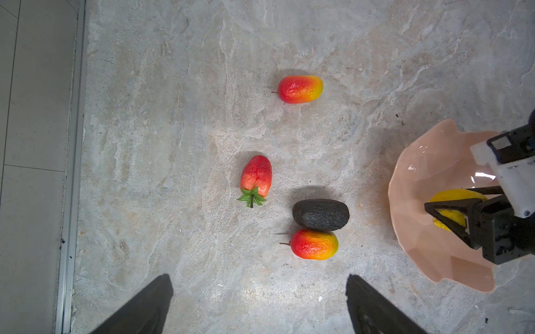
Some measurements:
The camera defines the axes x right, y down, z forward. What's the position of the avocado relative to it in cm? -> (10.2, 6.2, 30.0)
